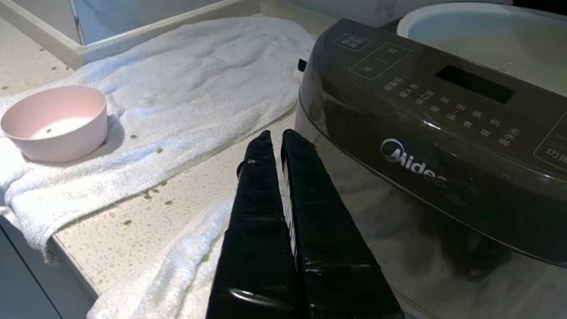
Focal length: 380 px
* **measured distance the cooker at (463, 170) to the spot at (139, 43):** 57 cm
* **distance camera to the cooker at (463, 170):** 20 cm
* **the spot at (430, 90) range from camera:** 23 cm
